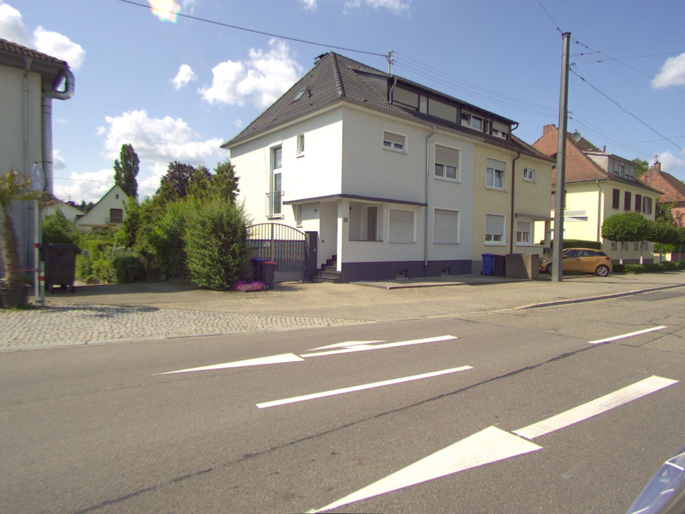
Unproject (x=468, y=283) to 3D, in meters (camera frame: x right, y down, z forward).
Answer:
(4.91, 0.99, 16.74)

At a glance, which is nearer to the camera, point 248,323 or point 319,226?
point 248,323

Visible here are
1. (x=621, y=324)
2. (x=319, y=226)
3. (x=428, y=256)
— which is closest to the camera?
(x=621, y=324)

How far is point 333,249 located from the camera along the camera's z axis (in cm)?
1761

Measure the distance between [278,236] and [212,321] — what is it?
11.3 metres

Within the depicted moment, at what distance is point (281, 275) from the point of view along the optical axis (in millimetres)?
16641

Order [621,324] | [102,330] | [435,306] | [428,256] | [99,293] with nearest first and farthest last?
[102,330], [621,324], [435,306], [99,293], [428,256]

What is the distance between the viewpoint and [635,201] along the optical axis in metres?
35.9

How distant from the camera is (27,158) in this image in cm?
1320

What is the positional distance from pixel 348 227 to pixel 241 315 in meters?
9.56

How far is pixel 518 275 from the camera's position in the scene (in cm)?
1986

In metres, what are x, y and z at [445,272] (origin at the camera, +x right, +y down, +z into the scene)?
(4.96, 0.69, 20.48)

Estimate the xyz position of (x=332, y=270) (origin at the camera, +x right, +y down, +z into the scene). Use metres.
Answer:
(-0.42, 0.50, 16.84)

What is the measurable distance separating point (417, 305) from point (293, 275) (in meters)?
6.82

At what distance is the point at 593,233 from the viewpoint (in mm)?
33052

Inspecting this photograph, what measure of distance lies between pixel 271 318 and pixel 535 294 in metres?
10.3

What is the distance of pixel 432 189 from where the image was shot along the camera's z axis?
63.6 feet

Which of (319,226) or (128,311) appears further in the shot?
(319,226)

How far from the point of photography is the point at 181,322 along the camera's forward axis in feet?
27.4

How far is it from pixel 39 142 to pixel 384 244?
12528mm

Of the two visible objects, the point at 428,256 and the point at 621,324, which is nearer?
the point at 621,324

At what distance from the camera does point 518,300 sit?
40.9ft

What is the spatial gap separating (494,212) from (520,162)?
3.83m
